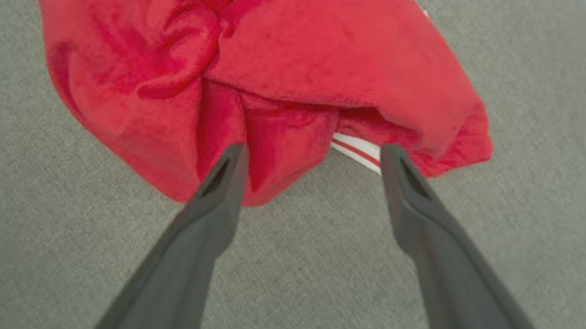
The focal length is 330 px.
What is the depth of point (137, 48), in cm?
13.5
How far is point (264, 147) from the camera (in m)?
0.155
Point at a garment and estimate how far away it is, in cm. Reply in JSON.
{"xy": [238, 30], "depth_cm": 13.1}
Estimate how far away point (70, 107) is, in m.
0.151
